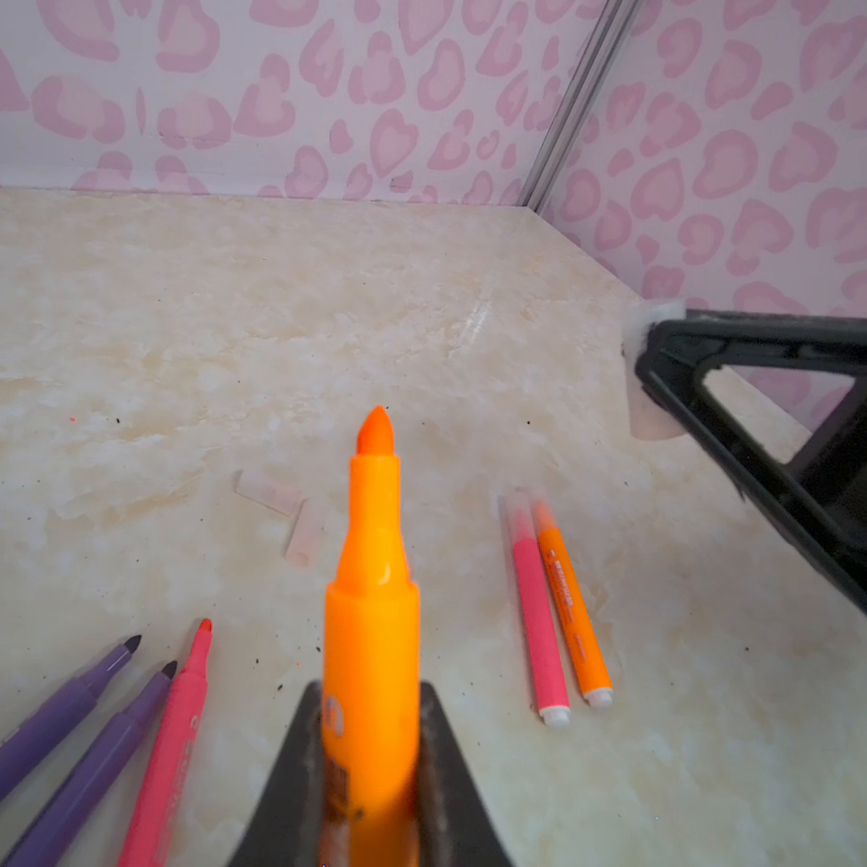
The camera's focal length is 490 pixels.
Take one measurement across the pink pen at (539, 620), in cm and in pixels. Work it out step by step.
Real size ~ 14.0 cm
Edge pixels: (518, 490), (556, 726)
Size in the image = sqrt((556 - 518)**2 + (726 - 490)**2) = 239 px
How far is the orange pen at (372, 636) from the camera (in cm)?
7.2
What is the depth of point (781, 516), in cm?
12.0
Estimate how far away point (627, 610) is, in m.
0.308
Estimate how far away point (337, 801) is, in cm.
6.6
